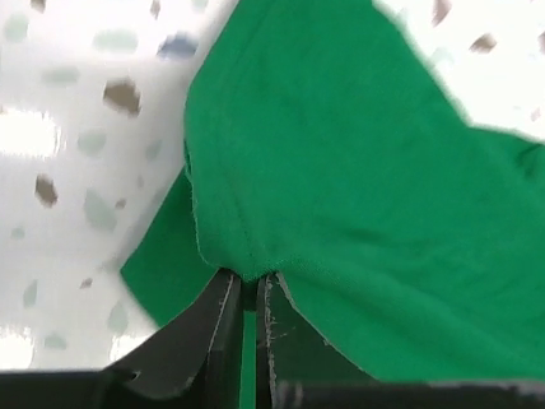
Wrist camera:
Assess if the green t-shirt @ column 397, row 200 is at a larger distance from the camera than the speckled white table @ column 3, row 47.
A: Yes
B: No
A
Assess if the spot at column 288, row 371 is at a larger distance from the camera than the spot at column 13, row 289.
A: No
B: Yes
A
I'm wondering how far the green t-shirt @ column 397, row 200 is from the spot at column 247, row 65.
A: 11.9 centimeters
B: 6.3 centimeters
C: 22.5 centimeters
A
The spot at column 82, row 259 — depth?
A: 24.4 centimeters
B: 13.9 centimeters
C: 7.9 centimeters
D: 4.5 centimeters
A
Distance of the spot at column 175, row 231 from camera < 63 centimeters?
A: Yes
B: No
A
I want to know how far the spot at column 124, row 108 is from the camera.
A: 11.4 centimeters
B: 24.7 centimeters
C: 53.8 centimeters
B
